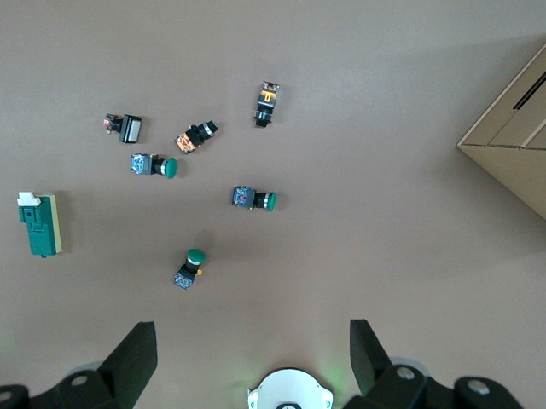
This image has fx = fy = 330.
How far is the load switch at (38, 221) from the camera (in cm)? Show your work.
Physical span ≈ 12.4 cm
Edges: (35, 195), (44, 256)
Span in pixels = sqrt((44 - 35)^2 + (256 - 195)^2) = 62 px
Distance from the camera = focal length * physical span / span in pixels = 330 * 12.4 / 62 = 66.0 cm
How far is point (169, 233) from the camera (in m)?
0.664
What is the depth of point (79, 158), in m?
0.638
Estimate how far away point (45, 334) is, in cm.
72.7
